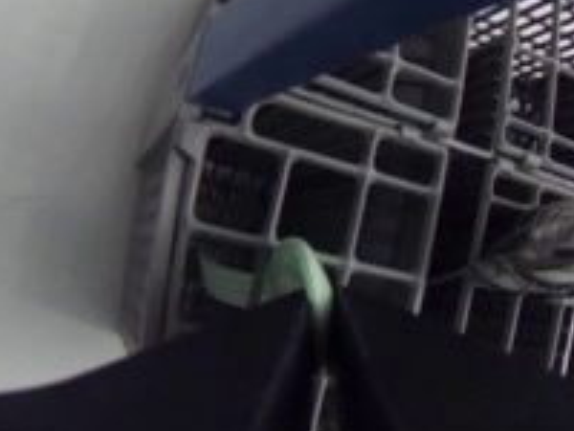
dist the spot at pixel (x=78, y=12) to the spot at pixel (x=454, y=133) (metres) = 0.157
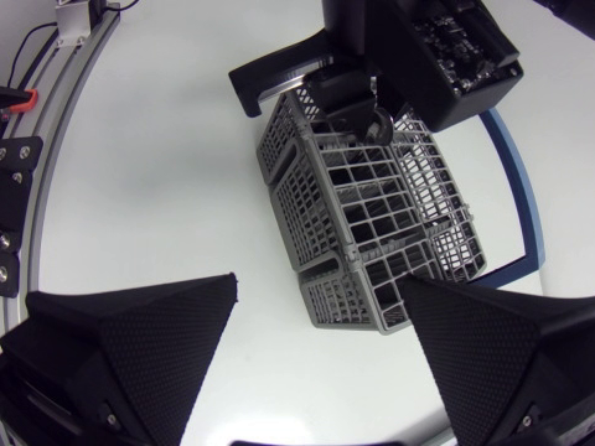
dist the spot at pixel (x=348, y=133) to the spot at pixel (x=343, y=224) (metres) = 0.077
